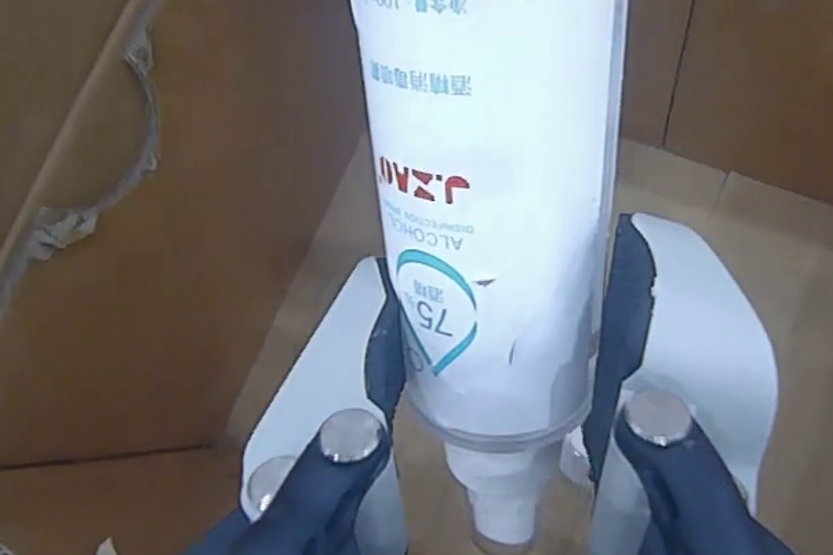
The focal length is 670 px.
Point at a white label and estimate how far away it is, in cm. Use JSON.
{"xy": [483, 98], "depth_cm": 9.2}
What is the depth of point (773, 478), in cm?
28.6
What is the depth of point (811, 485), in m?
0.283
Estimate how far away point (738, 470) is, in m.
0.090
